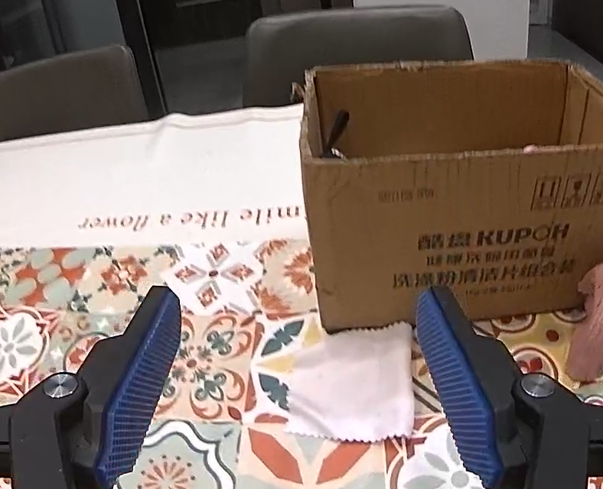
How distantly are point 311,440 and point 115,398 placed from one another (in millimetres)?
238

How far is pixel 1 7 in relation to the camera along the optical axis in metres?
1.404

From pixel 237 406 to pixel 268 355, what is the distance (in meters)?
0.049

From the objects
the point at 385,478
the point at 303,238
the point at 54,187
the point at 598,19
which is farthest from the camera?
the point at 598,19

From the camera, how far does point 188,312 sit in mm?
389

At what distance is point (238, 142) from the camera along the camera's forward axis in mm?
605

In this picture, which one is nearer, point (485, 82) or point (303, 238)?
point (485, 82)

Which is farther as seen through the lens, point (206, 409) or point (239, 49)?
point (239, 49)

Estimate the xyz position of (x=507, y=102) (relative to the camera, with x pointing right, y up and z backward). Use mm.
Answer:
(179, 118, -365)

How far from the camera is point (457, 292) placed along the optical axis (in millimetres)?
317

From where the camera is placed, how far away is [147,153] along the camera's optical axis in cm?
61.5

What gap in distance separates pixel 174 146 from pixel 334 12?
0.337m

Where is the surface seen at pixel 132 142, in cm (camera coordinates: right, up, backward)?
(-24.9, 14.5, -64.9)

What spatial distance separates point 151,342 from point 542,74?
0.379 meters

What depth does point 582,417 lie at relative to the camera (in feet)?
0.225

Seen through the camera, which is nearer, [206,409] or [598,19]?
[206,409]

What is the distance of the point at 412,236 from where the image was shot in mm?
284

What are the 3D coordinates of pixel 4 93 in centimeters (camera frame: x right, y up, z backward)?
(-55.4, 26.0, -71.3)

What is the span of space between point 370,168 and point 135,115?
1.937ft

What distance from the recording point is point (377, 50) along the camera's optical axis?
2.256ft

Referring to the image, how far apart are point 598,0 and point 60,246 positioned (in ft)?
10.680

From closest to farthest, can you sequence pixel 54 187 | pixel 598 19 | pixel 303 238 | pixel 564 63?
pixel 564 63 → pixel 303 238 → pixel 54 187 → pixel 598 19

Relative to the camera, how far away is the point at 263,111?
66.5cm
